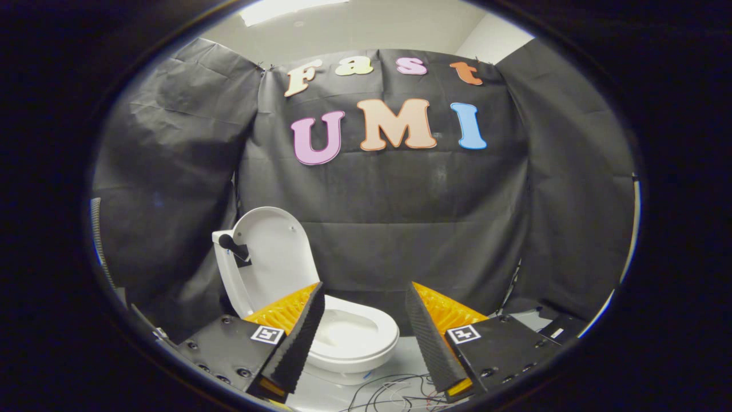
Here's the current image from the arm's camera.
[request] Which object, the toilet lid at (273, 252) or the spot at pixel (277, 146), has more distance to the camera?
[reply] The spot at pixel (277, 146) sits farther back.
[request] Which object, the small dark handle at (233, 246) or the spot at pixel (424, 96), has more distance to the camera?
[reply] The spot at pixel (424, 96) sits farther back.
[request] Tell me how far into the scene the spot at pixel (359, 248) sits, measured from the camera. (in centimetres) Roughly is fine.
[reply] It's about 82cm away.
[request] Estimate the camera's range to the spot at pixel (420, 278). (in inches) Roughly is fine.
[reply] Approximately 32in.
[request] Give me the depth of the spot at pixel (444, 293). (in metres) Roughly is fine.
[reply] That's 0.79m.
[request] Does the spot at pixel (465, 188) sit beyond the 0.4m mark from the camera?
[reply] yep
